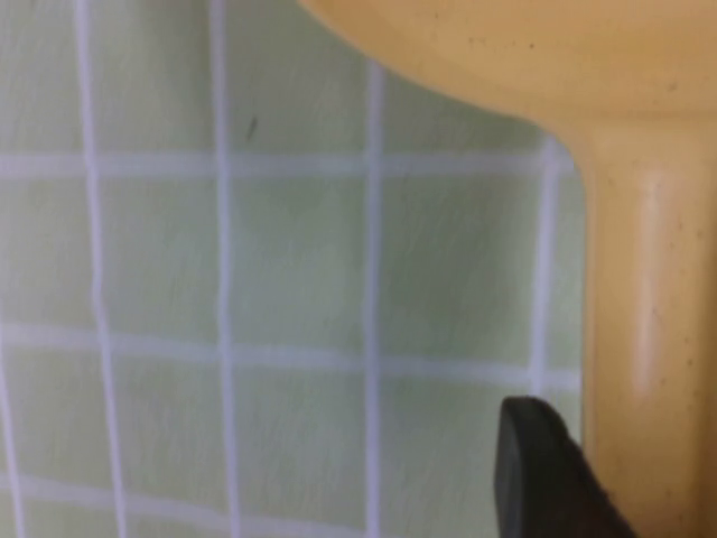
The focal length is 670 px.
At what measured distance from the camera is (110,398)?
203 mm

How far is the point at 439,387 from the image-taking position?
170 mm

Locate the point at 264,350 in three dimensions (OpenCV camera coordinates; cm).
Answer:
(-2.4, 2.0, 18.4)

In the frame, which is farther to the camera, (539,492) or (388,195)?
(388,195)

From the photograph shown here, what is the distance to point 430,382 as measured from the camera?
0.171 metres

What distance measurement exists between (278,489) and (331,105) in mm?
105

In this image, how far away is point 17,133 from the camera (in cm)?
19.8

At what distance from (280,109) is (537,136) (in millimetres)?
64

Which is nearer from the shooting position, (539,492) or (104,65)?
(539,492)

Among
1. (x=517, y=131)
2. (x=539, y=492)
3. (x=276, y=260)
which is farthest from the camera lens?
(x=276, y=260)

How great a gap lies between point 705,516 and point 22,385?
0.190 meters

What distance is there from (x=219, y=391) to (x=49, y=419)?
2.39 inches

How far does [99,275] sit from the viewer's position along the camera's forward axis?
0.648 feet

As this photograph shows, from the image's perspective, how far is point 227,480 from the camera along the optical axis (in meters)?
0.194

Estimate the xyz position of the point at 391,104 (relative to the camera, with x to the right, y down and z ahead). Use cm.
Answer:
(0.9, -4.2, 16.2)

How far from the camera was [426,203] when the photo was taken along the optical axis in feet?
0.537

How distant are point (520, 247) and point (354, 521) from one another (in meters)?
0.087

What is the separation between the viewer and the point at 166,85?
181 mm

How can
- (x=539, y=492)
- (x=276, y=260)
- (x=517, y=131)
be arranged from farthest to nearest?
(x=276, y=260)
(x=517, y=131)
(x=539, y=492)

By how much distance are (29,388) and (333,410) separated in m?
0.099

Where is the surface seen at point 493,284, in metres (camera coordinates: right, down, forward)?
(0.033, 0.001, 0.162)

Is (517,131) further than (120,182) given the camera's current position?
No

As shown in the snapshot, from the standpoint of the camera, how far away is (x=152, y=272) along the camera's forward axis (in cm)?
19.2
